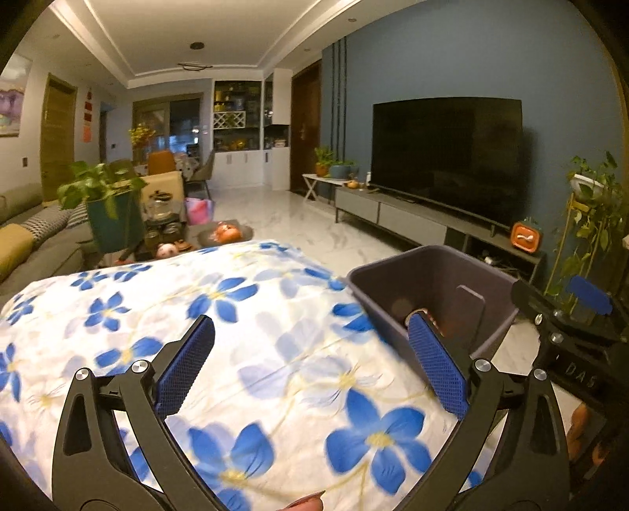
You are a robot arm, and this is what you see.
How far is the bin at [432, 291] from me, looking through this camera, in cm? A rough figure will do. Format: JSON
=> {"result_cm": 44}
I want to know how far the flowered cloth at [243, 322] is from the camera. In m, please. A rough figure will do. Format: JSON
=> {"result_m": 0.25}
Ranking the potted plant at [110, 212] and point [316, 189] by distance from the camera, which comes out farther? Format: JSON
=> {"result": "point [316, 189]"}
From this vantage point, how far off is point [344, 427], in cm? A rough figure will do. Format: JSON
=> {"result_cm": 15}
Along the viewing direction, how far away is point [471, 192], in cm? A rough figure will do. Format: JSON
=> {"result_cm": 133}
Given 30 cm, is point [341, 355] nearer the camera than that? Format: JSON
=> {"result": true}
